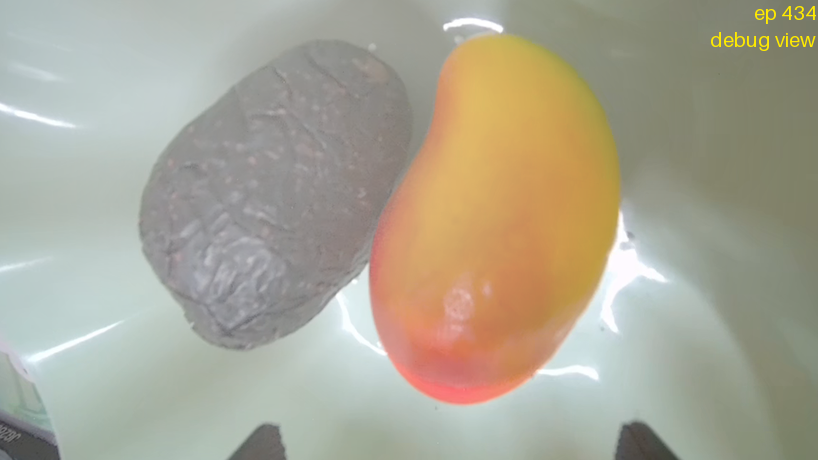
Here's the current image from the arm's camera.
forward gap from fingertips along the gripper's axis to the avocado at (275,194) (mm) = 28
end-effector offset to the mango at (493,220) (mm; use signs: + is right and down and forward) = (10, -39, 17)
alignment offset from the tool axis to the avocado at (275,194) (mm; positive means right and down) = (-36, -39)
